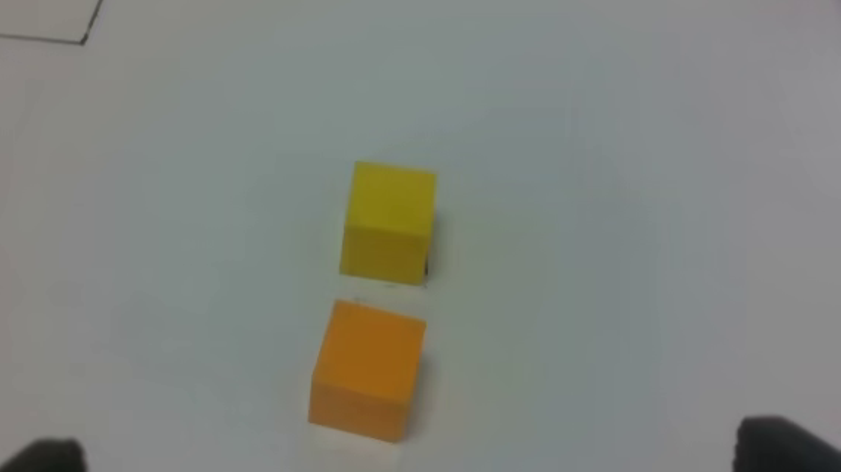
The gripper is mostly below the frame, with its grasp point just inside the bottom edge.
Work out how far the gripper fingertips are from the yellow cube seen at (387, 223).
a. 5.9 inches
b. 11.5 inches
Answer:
b
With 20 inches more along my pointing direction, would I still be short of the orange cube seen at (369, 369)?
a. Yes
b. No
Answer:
b
